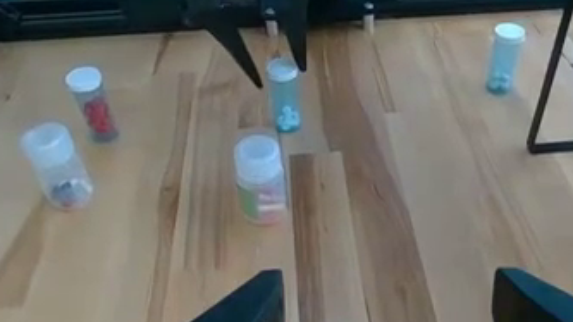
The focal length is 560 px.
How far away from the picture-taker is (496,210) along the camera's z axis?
1.338ft

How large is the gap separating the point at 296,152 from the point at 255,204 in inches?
3.39

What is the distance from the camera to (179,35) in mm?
627

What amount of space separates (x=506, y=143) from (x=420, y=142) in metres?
0.07

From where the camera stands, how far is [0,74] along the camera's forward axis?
0.59 metres

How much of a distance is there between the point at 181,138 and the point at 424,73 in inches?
9.46

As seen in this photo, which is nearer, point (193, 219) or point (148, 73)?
point (193, 219)

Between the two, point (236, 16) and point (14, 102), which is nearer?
point (14, 102)

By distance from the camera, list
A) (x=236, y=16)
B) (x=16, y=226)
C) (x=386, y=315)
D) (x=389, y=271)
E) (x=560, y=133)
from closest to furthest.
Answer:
(x=386, y=315)
(x=389, y=271)
(x=16, y=226)
(x=560, y=133)
(x=236, y=16)

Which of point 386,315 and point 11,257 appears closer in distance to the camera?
point 386,315

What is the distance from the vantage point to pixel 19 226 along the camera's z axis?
0.43 meters

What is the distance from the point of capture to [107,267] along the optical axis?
39.6 cm

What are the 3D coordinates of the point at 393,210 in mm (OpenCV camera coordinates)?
(81, 38, 416)

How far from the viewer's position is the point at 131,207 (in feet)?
1.44

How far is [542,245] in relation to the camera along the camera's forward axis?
381 mm

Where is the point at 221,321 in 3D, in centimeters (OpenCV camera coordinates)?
(-0.9, 2.3, 8.2)

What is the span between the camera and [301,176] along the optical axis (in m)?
0.45

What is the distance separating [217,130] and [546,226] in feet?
0.93

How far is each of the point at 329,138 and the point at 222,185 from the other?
0.10 meters

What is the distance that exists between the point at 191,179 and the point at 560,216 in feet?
0.94

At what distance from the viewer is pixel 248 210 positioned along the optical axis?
413mm

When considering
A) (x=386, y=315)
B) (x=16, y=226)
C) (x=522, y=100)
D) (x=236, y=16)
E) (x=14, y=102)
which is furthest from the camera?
(x=236, y=16)

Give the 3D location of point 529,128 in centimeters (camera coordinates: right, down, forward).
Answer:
(21.4, -2.9, 47.6)
